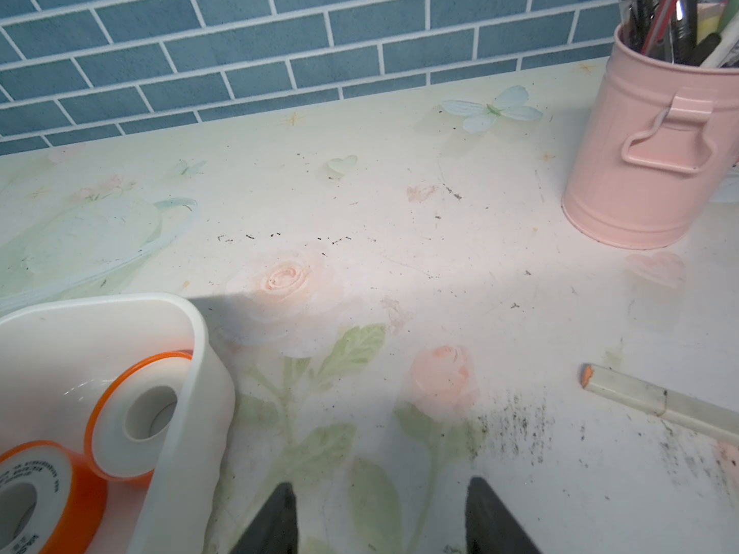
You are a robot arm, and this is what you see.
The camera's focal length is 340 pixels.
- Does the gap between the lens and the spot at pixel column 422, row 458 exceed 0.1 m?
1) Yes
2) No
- 1) Yes
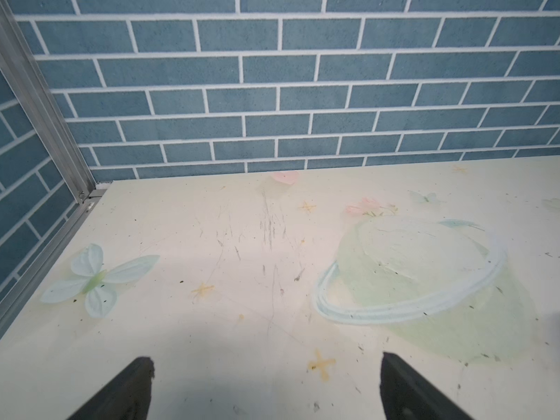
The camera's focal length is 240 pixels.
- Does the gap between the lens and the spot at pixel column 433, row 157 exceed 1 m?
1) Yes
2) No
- 2) No
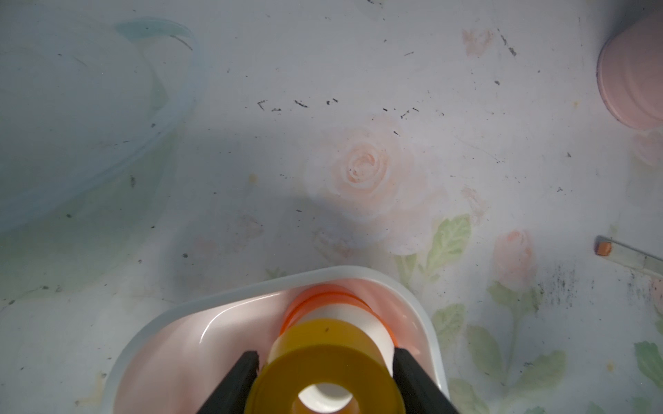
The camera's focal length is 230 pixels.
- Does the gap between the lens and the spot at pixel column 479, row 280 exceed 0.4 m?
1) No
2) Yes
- 1) No
